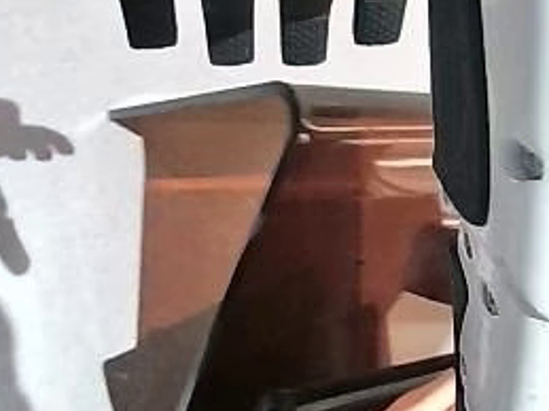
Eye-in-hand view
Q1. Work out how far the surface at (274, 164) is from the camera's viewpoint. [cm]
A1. It's 40.1 cm away.

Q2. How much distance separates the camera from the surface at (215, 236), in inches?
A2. Approximately 28.3 in.

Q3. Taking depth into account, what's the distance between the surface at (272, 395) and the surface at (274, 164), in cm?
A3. Straight line: 13.2 cm.

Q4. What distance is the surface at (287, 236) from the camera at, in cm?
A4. About 44.6 cm.

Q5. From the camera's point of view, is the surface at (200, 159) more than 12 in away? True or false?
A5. true

